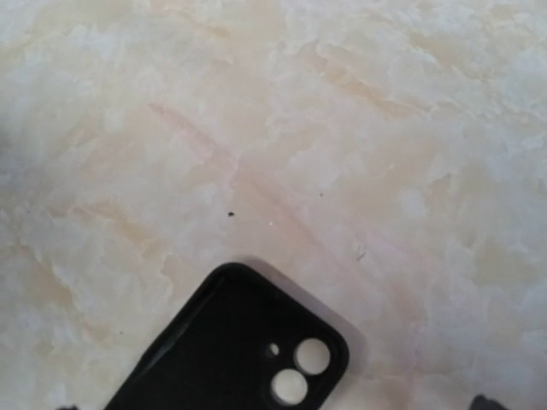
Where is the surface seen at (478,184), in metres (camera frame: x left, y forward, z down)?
(-0.107, 0.211, -0.011)

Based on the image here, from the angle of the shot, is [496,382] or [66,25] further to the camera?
[66,25]

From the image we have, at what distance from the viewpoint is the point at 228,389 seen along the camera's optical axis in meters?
0.190

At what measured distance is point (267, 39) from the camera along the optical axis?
0.831 feet

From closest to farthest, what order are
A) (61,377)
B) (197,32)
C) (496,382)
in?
(496,382)
(61,377)
(197,32)

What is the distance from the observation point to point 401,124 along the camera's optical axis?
0.743 feet

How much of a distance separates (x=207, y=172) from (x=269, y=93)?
0.189 ft

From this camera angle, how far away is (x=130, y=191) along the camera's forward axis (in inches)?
9.05

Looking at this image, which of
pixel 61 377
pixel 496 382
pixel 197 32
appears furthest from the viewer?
pixel 197 32

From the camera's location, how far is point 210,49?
255 mm

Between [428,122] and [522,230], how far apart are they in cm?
7.5

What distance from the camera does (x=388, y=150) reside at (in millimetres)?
222

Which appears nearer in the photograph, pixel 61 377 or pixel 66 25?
pixel 61 377

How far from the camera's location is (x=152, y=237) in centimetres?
22.0

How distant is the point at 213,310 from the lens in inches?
7.90

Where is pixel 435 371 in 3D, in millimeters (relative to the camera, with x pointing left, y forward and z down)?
(-76, 185, 76)

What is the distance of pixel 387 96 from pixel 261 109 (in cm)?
7.0

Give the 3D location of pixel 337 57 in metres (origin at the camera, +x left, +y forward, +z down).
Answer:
(-0.039, 0.244, -0.086)

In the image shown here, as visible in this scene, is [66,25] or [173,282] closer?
[173,282]

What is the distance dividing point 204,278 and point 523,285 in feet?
0.514

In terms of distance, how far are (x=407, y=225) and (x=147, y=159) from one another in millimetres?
142

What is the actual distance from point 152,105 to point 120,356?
140mm

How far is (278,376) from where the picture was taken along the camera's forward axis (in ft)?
0.629
